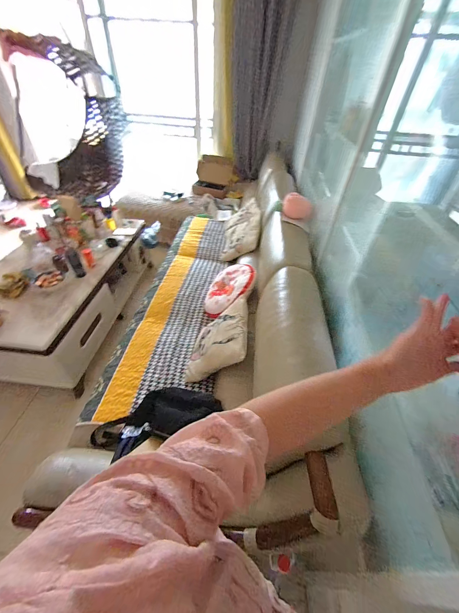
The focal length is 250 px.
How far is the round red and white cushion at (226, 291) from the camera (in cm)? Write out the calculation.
Endpoints: (203, 306), (255, 271)
Actual size ≈ 36.4 cm
Size in the image = sqrt((255 - 203)^2 + (306 - 271)^2) = 63 px
Depth = focal length * actual size / size in the image = 250 * 36.4 / 63 = 144.4 cm
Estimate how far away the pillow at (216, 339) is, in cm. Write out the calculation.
Endpoints: (244, 297), (186, 382)
Actual size ≈ 49.9 cm
Size in the image = sqrt((244 - 186)^2 + (382 - 297)^2) = 103 px
Depth = focal length * actual size / size in the image = 250 * 49.9 / 103 = 121.1 cm
